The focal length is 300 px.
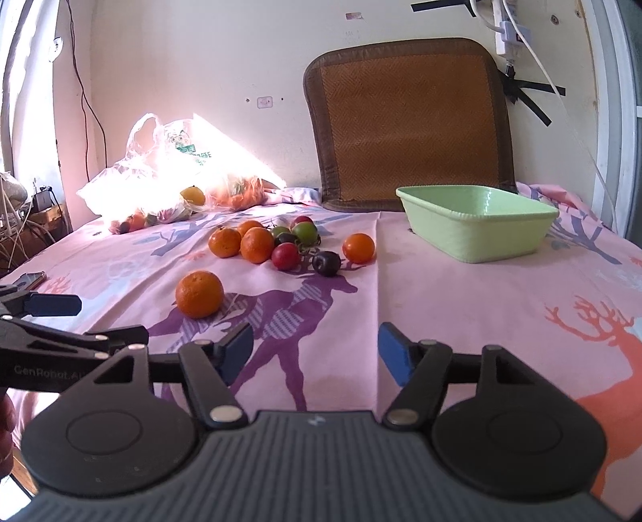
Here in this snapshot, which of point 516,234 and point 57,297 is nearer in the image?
point 57,297

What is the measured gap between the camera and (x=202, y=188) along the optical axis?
1.884 ft

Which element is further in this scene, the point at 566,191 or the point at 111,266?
the point at 566,191

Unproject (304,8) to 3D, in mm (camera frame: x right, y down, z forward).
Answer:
(-21, -505, 449)

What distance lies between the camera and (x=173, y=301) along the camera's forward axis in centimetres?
25.1

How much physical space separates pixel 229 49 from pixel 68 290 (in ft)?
1.840

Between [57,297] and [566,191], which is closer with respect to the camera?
[57,297]

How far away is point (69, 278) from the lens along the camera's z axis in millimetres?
308

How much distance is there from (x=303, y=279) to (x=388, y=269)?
8.0cm

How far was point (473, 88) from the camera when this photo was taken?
432 millimetres

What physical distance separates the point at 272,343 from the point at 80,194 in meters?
0.509

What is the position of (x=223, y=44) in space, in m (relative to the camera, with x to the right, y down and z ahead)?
(-0.199, -0.468, 0.511)

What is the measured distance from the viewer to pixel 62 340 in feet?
0.330

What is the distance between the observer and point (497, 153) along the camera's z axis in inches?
18.39

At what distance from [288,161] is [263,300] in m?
0.431

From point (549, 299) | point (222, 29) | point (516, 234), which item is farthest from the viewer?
point (222, 29)

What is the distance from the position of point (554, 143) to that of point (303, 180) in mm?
556

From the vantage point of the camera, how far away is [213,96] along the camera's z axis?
56.9cm

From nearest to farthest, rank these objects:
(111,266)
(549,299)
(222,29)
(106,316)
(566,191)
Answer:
(549,299) → (106,316) → (111,266) → (566,191) → (222,29)

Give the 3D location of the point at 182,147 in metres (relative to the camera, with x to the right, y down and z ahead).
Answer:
(-0.275, -0.231, 0.552)

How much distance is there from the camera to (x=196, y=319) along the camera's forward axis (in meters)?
0.226

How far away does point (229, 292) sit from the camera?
0.850 ft

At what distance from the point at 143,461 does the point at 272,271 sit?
0.250 metres
